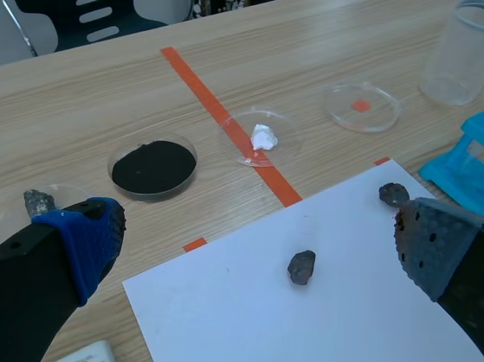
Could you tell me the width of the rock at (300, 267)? ~1.8 centimeters
